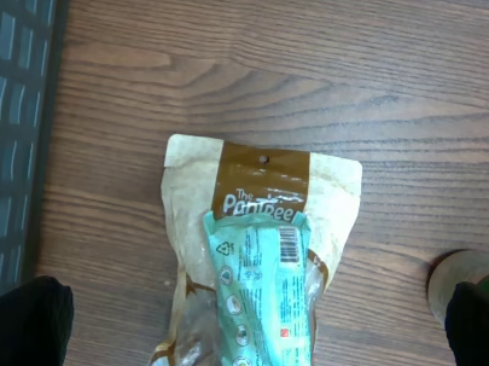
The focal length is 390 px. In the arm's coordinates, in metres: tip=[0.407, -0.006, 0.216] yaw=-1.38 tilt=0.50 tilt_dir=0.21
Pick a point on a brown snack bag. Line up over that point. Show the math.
Brown snack bag: at (231, 179)
Going straight down, the gripper lands at: (255, 220)
Offset right in the image ≈ -0.019 m
Offset up in the image ≈ 0.028 m
Image right, in the arm's axes = (cos(yaw), sin(yaw)) = (cos(-1.38), sin(-1.38)) = (0.190, -0.982)
Image up, in the arm's axes = (-sin(yaw), cos(yaw)) = (0.982, 0.190)
Move = offset right × image right + offset up × image up = -0.019 × (0.190, -0.982) + 0.028 × (0.982, 0.190) = (0.024, 0.024) m
New position = tip + move = (0.407, -0.006) + (0.024, 0.024) = (0.431, 0.018) m
Length of the move = √(0.024² + 0.024²) = 0.034 m
Already lined up (within 0.02 m)? 0.034 ≥ 0.02, so no
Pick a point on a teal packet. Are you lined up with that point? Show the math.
Teal packet: at (257, 243)
Going straight down, the gripper lands at: (255, 220)
Offset right in the image ≈ 0.001 m
Offset up in the image ≈ -0.015 m
Image right, in the arm's axes = (cos(yaw), sin(yaw)) = (cos(-1.38), sin(-1.38)) = (0.190, -0.982)
Image up, in the arm's axes = (-sin(yaw), cos(yaw)) = (0.982, 0.190)
Move = offset right × image right + offset up × image up = 0.001 × (0.190, -0.982) + (-0.015) × (0.982, 0.190) = (-0.015, -0.004) m
New position = tip + move = (0.407, -0.006) + (-0.015, -0.004) = (0.392, -0.010) m
Length of the move = √((-0.015)² + (-0.004)²) = 0.016 m
Lined up (within 0.02 m)? 0.016 < 0.02, so yes
